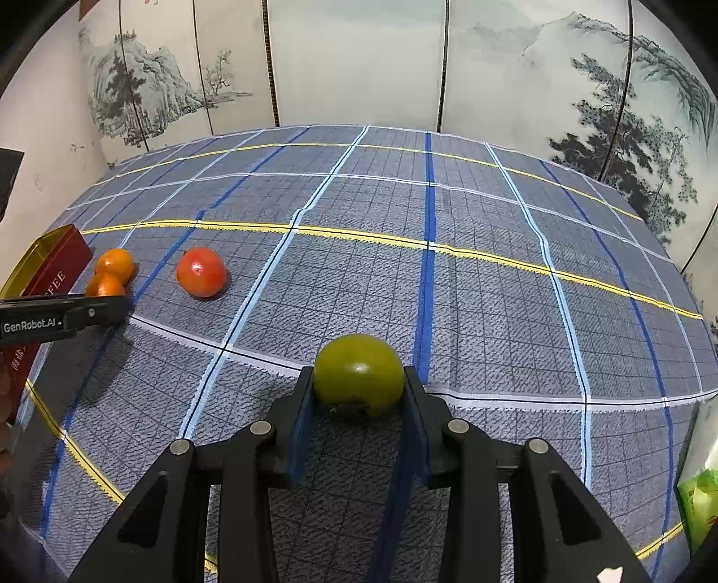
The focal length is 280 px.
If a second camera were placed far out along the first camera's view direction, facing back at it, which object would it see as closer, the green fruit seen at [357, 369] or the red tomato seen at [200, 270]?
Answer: the red tomato
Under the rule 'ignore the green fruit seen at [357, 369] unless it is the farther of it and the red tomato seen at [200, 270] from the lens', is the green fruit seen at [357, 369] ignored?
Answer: yes
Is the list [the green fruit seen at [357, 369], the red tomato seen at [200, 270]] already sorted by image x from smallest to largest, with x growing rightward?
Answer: no
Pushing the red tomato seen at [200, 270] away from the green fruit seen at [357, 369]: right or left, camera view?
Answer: left
